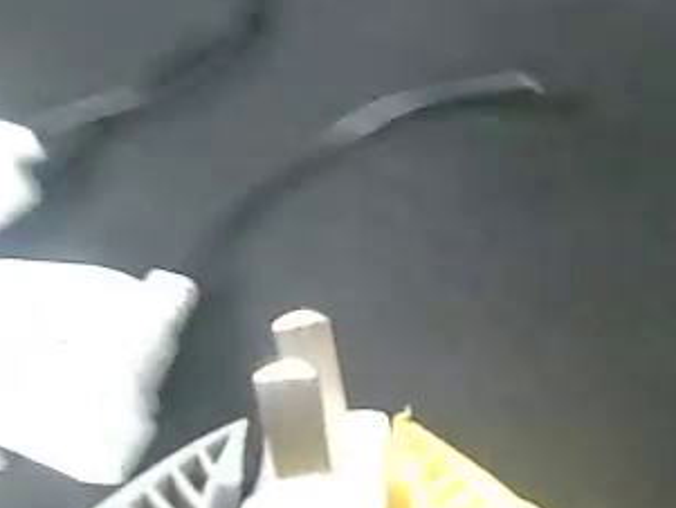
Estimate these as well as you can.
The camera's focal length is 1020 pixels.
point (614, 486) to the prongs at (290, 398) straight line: 6.7 in
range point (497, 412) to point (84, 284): 4.8 in
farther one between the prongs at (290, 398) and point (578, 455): point (578, 455)
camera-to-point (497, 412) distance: 10.9 in
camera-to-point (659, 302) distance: 10.8 in
